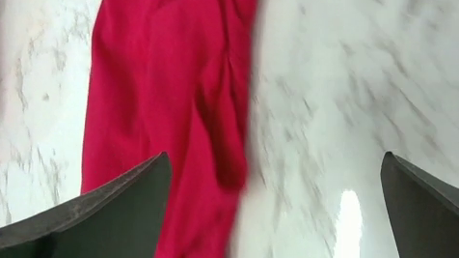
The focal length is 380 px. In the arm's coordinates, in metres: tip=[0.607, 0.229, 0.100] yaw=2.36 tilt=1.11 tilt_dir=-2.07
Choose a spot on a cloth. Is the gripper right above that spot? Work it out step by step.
Cloth: pixel (169, 87)
Going straight down, the gripper lands at: (345, 168)
Error right in the image ≈ -0.119 m
Error up in the image ≈ 0.058 m
Image right, in the arm's axes = (cos(yaw), sin(yaw)) = (cos(2.36), sin(2.36)) = (-0.710, 0.704)
Image up, in the arm's axes = (-sin(yaw), cos(yaw)) = (-0.704, -0.710)
Move = error right · image right + error up · image up = -0.119 · (-0.710, 0.704) + 0.058 · (-0.704, -0.710) = (0.044, -0.125) m
Goal = tip + move = (0.607, 0.229) + (0.044, -0.125) = (0.651, 0.104) m
Distance to move = √(0.044² + (-0.125)²) = 0.133 m
Lined up (within 0.02 m)? 0.133 ≥ 0.02, so no
